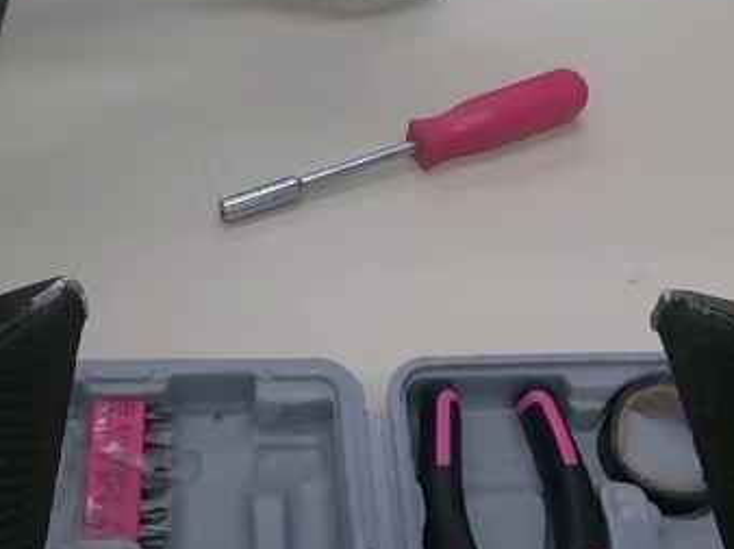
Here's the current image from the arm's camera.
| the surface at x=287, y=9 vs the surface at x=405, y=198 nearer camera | The surface at x=405, y=198 |
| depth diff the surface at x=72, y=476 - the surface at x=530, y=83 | -0.11 m |
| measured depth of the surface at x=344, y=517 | 0.25 m |
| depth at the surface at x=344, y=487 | 0.25 m |
